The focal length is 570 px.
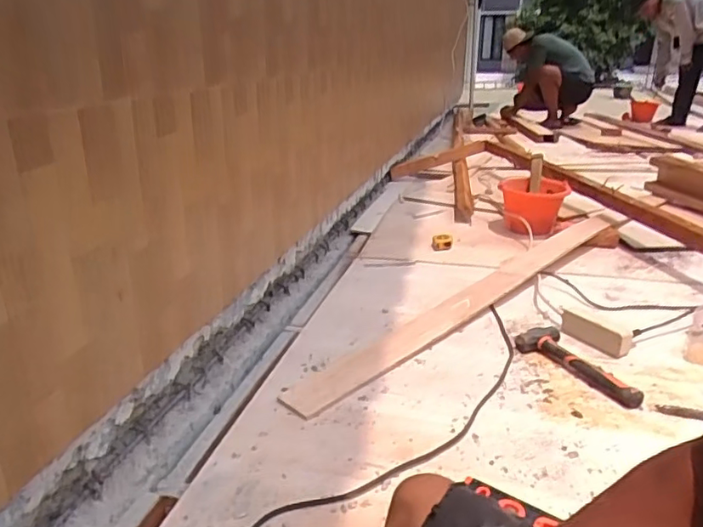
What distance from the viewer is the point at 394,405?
1.047 meters

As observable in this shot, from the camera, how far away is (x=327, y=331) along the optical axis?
1.294m

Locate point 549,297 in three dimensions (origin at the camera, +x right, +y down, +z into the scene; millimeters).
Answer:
(509, 89, 1455)

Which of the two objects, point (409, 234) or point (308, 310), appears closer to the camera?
point (308, 310)

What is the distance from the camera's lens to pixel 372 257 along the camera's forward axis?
1723 millimetres

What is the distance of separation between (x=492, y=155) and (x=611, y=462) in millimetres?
2119

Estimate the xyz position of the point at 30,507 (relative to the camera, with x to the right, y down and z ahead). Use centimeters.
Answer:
(-36.7, 27.8, 64.7)

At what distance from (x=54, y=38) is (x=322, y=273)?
112.0 centimetres

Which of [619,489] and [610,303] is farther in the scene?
[610,303]

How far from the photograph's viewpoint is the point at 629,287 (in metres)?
1.500

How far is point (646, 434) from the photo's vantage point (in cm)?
96.4

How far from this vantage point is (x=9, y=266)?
1.874ft

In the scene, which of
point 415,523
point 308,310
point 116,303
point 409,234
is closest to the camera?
point 415,523

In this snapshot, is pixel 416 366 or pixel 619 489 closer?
pixel 619 489

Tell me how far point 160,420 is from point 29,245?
1.570 feet

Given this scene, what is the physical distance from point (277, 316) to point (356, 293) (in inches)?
8.83

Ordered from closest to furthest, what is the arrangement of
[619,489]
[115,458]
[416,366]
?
[619,489] < [115,458] < [416,366]

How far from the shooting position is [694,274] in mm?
1572

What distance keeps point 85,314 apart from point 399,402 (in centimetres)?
59.4

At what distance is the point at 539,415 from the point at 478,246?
86.3 centimetres

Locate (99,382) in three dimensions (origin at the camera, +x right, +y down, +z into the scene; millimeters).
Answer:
(-324, 152, 725)

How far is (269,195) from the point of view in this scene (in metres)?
1.741

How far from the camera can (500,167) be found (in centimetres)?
278.3
